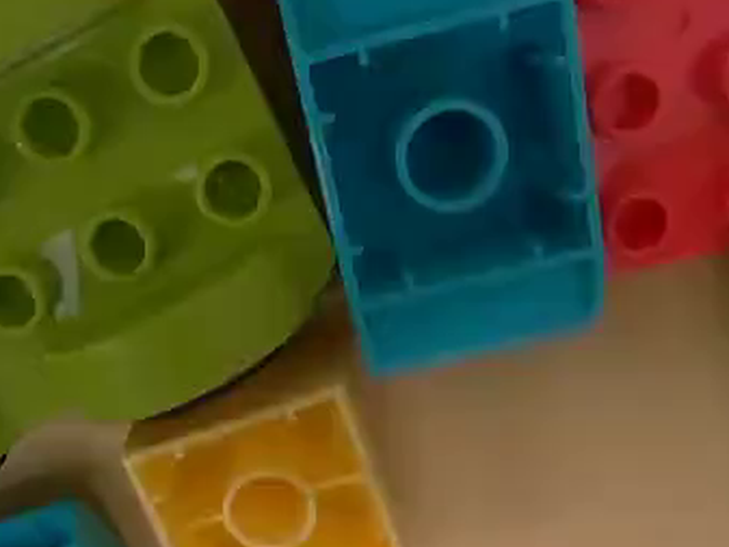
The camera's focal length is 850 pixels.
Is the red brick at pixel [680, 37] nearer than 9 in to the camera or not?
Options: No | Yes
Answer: Yes
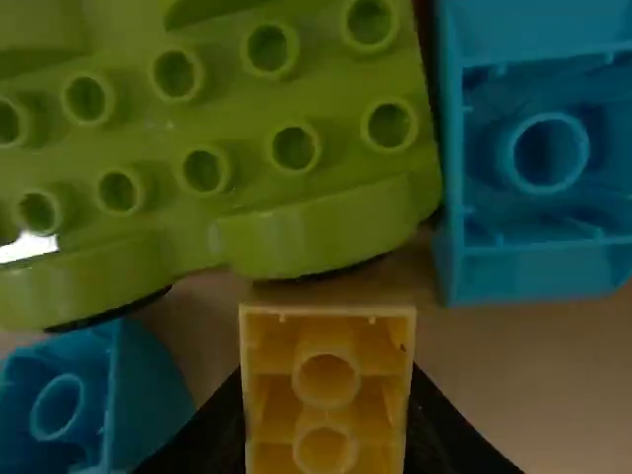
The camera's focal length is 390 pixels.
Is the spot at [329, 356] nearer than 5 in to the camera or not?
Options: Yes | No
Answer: Yes
